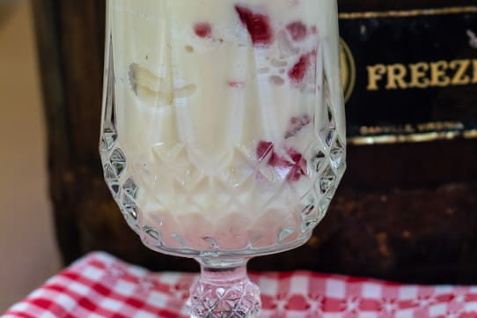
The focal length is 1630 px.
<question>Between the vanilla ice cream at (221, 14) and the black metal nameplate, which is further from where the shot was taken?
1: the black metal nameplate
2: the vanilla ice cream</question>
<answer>1</answer>
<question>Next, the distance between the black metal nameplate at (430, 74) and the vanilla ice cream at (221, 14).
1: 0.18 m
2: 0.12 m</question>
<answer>2</answer>
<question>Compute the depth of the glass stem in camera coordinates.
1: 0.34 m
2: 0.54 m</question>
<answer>2</answer>
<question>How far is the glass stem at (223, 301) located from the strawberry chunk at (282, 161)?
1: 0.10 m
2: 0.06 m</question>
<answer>2</answer>
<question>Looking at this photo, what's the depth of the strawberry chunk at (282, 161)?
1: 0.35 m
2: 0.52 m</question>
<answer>2</answer>
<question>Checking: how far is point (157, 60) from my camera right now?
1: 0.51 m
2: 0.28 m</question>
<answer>1</answer>
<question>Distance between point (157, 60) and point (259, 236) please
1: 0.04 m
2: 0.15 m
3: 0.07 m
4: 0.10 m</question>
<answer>3</answer>
